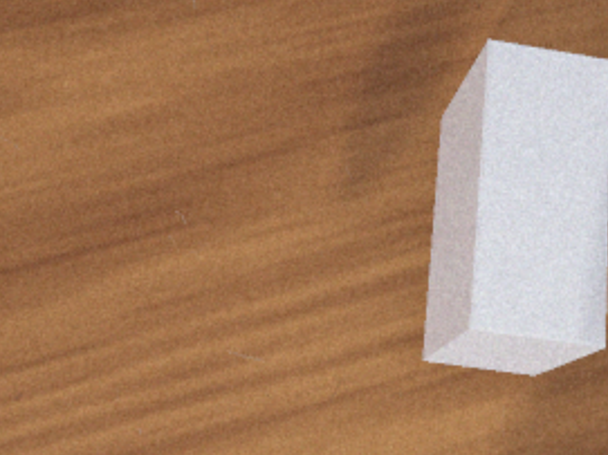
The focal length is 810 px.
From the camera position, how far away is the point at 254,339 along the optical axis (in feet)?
0.67

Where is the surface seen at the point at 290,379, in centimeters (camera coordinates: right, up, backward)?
(-0.3, -3.9, -20.1)

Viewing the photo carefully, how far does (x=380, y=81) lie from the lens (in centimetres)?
23.2

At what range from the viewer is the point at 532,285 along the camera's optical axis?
0.17 m

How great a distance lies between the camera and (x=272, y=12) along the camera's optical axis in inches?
9.28

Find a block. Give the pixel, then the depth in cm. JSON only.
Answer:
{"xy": [521, 214], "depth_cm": 17.9}

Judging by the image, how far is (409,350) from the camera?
0.21 m

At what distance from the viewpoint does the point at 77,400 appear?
0.19 meters

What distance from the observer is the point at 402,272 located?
214mm

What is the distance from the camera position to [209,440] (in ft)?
0.64
